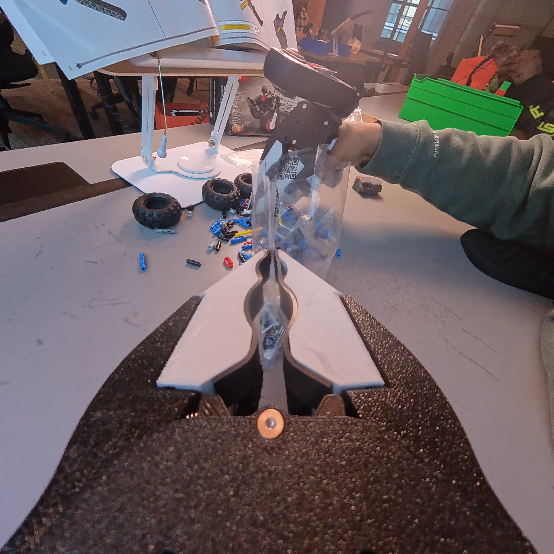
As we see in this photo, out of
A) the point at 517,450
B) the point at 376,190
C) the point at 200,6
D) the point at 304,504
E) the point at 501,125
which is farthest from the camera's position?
the point at 501,125

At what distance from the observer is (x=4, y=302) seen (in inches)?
8.00

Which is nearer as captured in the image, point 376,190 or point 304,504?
point 304,504

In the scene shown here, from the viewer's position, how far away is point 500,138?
0.31m

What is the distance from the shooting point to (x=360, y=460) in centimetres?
4.7

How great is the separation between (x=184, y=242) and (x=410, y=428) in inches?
11.38

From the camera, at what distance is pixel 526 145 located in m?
0.30

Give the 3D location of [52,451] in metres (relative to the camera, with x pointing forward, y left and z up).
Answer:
(0.147, 0.142, -0.110)

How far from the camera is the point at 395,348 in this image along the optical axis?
75 mm

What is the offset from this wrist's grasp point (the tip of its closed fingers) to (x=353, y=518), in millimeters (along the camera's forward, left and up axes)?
(-113, -13, -56)

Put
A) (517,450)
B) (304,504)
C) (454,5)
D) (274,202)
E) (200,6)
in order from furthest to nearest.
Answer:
(454,5) > (200,6) > (517,450) > (274,202) > (304,504)

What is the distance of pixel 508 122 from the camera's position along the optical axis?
590mm

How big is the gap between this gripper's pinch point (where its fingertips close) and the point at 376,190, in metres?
0.40

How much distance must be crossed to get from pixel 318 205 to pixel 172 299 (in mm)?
172

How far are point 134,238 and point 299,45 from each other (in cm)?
338.8

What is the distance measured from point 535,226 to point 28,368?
58.3 cm

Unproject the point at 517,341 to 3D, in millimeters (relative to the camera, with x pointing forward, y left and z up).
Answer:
(276, -286, -77)

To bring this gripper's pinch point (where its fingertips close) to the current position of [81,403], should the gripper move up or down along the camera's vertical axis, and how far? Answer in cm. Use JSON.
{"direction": "down", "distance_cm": 10.4}

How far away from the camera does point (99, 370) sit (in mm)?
182

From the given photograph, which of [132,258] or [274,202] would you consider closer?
[274,202]

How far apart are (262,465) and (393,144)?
386mm

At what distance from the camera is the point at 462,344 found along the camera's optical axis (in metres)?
0.26

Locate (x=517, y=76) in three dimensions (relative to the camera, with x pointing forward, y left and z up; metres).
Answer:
(0.604, -0.626, 0.522)

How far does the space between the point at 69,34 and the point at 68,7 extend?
17 millimetres

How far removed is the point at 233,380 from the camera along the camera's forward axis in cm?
6.7

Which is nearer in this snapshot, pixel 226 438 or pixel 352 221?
pixel 226 438

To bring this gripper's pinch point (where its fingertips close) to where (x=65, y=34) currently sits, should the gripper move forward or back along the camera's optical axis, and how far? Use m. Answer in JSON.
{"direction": "forward", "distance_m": 0.031}
